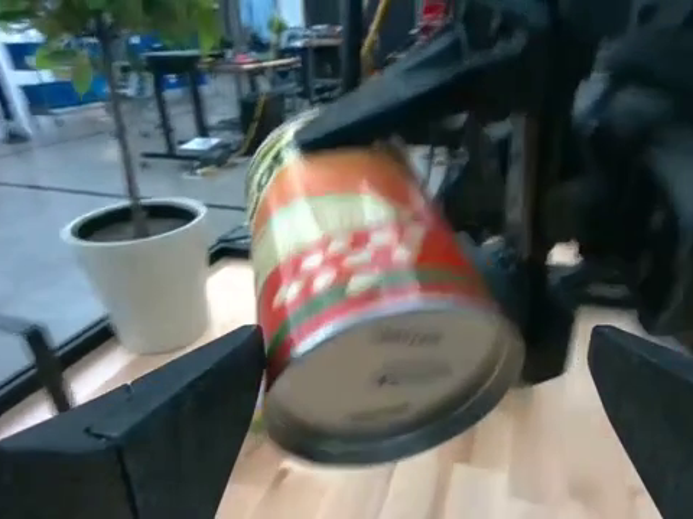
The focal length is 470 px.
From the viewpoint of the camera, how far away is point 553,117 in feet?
0.486

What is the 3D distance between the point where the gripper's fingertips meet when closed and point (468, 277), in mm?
19

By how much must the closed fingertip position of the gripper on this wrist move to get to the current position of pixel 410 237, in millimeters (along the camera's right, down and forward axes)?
(-4, -26, 7)

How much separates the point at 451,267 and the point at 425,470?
1.013ft

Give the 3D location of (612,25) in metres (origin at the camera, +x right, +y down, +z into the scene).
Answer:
(0.076, -0.067, 0.127)

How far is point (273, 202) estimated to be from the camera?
0.137 m

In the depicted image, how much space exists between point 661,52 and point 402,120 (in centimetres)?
11.2

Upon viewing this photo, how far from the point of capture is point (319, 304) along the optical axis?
10.5 cm

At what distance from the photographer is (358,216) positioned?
0.392ft

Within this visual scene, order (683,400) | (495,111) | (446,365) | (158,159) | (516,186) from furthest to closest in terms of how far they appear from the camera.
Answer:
(158,159) → (516,186) → (495,111) → (446,365) → (683,400)

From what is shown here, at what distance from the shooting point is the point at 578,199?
163 mm

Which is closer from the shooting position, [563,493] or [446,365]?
[446,365]

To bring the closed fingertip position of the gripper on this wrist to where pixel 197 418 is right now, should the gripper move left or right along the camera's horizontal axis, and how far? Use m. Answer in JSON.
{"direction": "left", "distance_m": 0.044}

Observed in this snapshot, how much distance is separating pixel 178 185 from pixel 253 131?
1042mm

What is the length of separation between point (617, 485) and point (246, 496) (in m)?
0.285

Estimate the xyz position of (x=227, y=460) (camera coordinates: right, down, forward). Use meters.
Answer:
(-0.022, 0.038, 0.089)

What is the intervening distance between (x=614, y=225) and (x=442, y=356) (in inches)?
3.84

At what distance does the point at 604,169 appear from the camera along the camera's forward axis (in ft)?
0.509

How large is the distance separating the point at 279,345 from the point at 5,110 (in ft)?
21.460

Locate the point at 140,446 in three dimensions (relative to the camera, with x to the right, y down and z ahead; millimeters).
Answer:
(-27, 25, 64)

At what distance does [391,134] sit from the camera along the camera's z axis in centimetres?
14.7

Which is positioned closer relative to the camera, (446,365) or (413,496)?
(446,365)

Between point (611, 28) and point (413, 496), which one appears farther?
point (413, 496)

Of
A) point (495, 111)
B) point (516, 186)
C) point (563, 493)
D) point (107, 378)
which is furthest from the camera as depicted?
point (107, 378)

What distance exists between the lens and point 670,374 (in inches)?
2.95

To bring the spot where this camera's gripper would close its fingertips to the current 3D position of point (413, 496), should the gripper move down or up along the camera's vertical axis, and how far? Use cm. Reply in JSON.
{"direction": "down", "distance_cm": 15.9}

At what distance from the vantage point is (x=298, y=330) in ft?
0.342
